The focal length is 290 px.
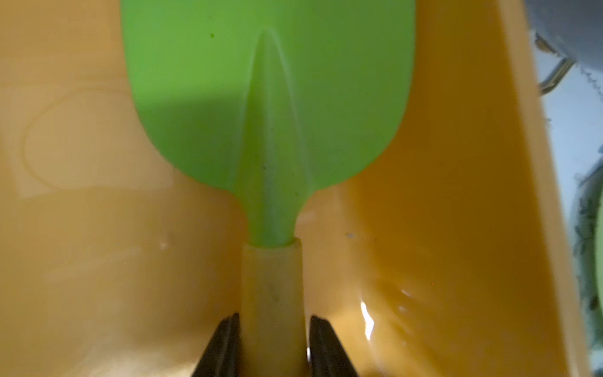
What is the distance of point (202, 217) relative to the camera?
10.0cm

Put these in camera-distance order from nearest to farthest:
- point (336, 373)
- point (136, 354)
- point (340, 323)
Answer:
point (336, 373) → point (136, 354) → point (340, 323)

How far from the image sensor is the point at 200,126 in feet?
0.229

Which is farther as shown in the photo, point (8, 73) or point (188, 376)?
point (188, 376)

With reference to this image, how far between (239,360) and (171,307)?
0.122 ft

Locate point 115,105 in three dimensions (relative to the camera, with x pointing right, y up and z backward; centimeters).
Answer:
(-5.9, 2.5, -8.7)

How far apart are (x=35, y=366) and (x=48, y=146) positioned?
6.3 centimetres

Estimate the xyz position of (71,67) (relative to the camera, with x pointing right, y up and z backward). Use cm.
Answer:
(-7.1, 3.5, -8.2)

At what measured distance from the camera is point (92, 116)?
85 mm

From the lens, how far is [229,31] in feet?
0.218

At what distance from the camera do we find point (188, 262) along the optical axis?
99 millimetres

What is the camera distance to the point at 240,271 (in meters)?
0.102

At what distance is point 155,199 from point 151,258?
0.018 metres

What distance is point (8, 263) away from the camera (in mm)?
82

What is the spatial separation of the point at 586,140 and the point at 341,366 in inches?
6.76

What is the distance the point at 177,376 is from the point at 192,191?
0.059m

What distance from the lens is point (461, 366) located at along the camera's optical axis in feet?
0.319

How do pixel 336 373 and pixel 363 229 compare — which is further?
pixel 363 229

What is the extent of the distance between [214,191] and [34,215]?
0.054 meters

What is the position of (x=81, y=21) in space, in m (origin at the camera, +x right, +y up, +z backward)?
(-0.068, 0.048, -0.082)

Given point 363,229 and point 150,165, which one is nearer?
point 150,165

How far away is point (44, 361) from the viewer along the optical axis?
0.088 m

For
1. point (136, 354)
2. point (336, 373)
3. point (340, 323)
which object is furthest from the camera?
point (340, 323)
